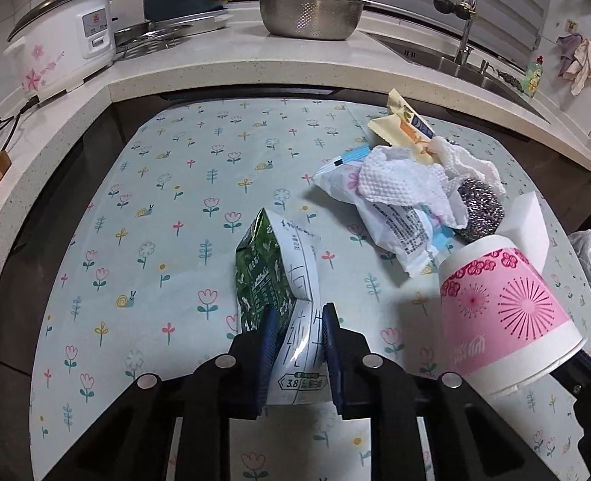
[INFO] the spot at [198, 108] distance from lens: 364 mm
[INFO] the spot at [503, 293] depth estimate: 100 mm
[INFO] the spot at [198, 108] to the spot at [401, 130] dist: 306 mm
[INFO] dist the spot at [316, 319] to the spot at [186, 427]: 74 mm
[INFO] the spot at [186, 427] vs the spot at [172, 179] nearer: The spot at [186, 427]
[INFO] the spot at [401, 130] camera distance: 255 mm
